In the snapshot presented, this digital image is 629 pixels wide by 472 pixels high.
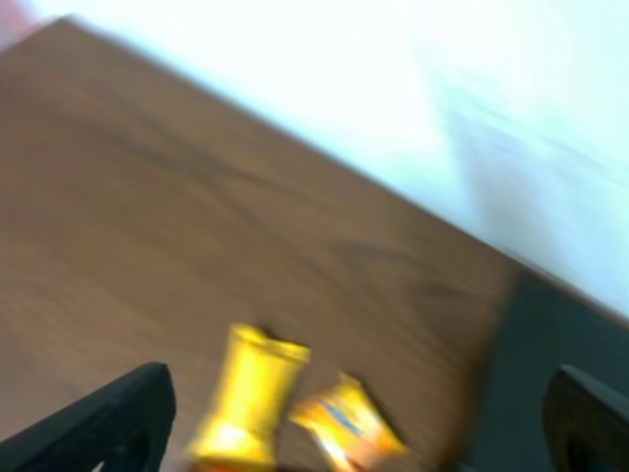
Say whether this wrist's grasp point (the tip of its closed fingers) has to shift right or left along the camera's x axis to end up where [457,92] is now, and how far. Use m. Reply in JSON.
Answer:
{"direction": "right", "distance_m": 0.123}

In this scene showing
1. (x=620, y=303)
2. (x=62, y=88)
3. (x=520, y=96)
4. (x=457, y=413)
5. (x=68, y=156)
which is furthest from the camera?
(x=62, y=88)

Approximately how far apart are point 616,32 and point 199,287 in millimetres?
414

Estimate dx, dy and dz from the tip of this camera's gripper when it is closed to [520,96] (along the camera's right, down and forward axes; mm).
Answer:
(167, -153, 251)

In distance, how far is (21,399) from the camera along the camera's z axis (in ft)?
1.277

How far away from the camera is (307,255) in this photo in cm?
46.8

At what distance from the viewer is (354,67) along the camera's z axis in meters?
0.426

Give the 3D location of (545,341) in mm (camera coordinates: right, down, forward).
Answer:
(247, 113, 431)

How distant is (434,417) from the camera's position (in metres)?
0.394

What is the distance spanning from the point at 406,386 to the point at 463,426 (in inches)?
2.53

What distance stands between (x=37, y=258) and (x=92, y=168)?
116 millimetres

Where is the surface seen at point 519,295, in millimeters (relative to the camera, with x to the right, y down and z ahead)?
(230, 67, 456)

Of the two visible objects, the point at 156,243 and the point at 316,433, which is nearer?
the point at 316,433

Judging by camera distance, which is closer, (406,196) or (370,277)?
(370,277)

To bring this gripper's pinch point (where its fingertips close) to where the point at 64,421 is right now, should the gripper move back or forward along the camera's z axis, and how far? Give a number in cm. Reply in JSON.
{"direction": "back", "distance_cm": 2.5}

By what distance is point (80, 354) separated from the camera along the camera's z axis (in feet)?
1.340

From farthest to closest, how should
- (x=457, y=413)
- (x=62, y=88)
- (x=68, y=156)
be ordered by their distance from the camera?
(x=62, y=88) → (x=68, y=156) → (x=457, y=413)

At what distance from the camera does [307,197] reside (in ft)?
1.650

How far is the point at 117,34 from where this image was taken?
0.614 meters

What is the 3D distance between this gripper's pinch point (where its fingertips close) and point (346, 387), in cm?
32.7

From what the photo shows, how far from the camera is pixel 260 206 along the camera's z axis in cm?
49.3

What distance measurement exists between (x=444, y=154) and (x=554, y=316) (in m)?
0.218

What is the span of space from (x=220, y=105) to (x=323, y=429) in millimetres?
409

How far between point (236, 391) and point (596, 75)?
38.2cm

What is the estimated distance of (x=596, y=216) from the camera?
1.290 feet

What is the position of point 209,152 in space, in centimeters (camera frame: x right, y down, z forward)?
(-12.5, -10.0, 52.6)
